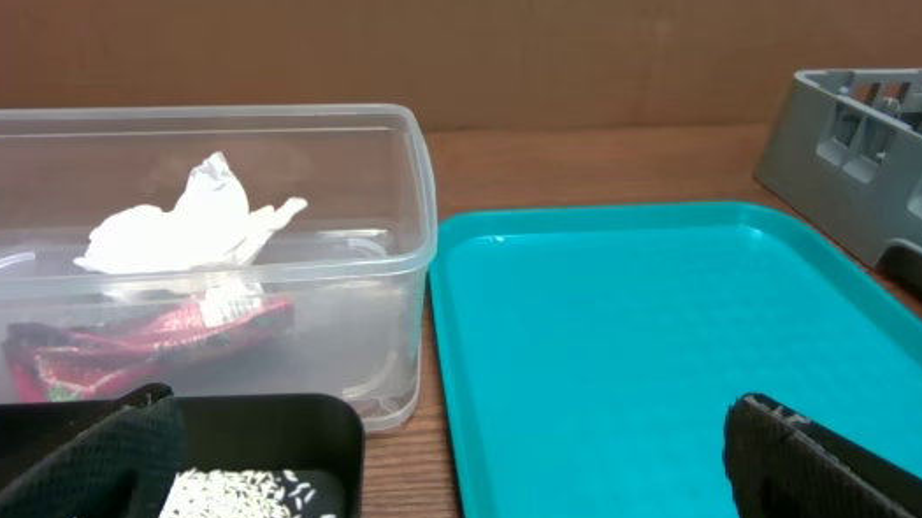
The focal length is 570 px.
gripper aim correction toward the black tray at 273,432 (cm):
8.2 to the left, 12.8 down
side offset from the fingertips to the white tissue at 206,236 (cm):
15.1 to the left
left or right from the fingertips to the teal tray at 627,315:
right
